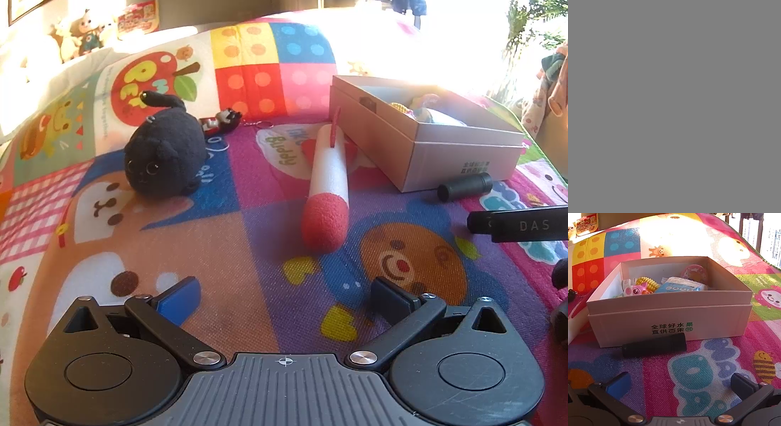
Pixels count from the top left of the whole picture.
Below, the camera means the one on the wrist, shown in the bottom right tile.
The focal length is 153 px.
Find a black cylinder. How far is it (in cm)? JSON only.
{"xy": [654, 347], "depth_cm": 17.2}
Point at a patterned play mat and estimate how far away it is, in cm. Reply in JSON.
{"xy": [770, 343], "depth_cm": 19.4}
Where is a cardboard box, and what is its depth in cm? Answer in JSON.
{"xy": [670, 325], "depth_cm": 17.4}
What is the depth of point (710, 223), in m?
0.396
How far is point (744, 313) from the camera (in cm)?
17.7
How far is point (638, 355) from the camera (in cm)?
17.4
